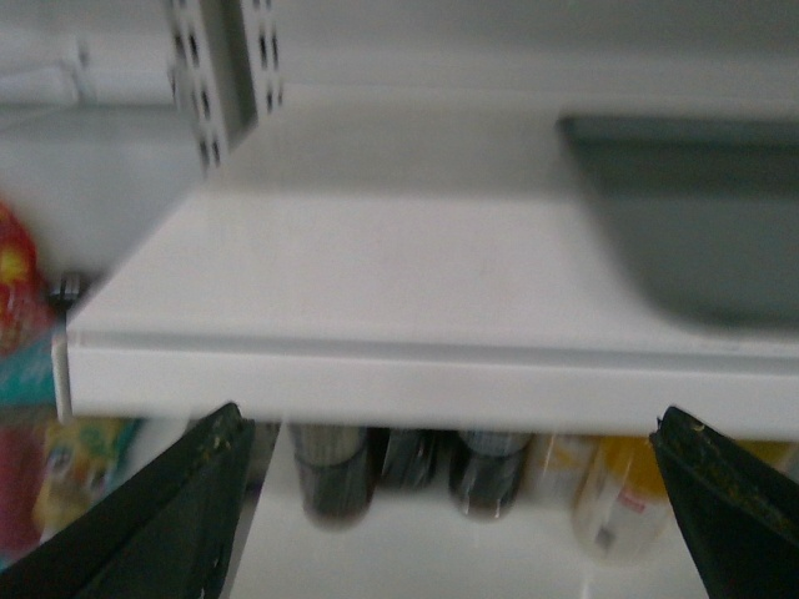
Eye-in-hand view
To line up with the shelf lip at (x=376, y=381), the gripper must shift left.
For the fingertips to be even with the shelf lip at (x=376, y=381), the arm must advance 8.8 centimeters.
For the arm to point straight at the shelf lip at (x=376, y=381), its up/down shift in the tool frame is 5.9 centimeters down.
